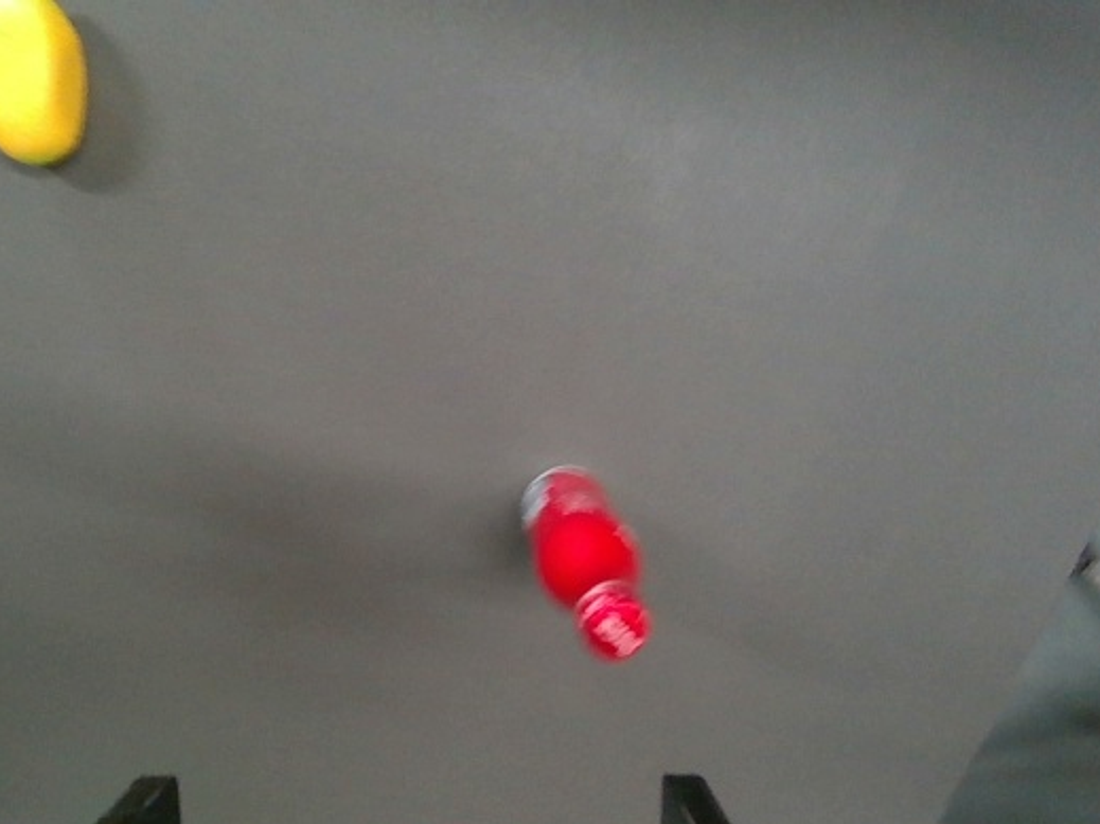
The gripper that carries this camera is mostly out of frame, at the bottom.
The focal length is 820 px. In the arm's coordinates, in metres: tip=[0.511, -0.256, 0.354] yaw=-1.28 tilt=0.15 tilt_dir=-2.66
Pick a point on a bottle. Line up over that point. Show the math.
Bottle: pixel (588, 562)
Where the gripper would land: (431, 437)
Error right in the picture: about 0.072 m
Error up in the picture: about -0.034 m
Picture right, in the arm's axes = (cos(yaw), sin(yaw)) = (cos(-1.28), sin(-1.28)) = (0.287, -0.958)
Picture up, in the arm's axes = (-sin(yaw), cos(yaw)) = (0.958, 0.287)
Move = error right * picture right + error up * picture up = 0.072 * (0.287, -0.958) + (-0.034) * (0.958, 0.287) = (-0.012, -0.079) m
Target = tip + move = (0.511, -0.256) + (-0.012, -0.079) = (0.499, -0.335) m
Distance to move = sqrt((-0.012)^2 + (-0.079)^2) = 0.080 m
Lined up before the move (within 0.02 m)? 0.080 >= 0.02, so no
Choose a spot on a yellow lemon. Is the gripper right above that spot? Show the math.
Yellow lemon: pixel (18, 54)
Where the gripper would land: (431, 437)
Error right in the picture: about -0.195 m
Error up in the picture: about 0.202 m
Picture right, in the arm's axes = (cos(yaw), sin(yaw)) = (cos(-1.28), sin(-1.28)) = (0.287, -0.958)
Picture up, in the arm's axes = (-sin(yaw), cos(yaw)) = (0.958, 0.287)
Move = error right * picture right + error up * picture up = -0.195 * (0.287, -0.958) + 0.202 * (0.958, 0.287) = (0.138, 0.245) m
Target = tip + move = (0.511, -0.256) + (0.138, 0.245) = (0.649, -0.011) m
Distance to move = sqrt(0.138^2 + 0.245^2) = 0.281 m
Lined up (within 0.02 m)? 0.281 >= 0.02, so no
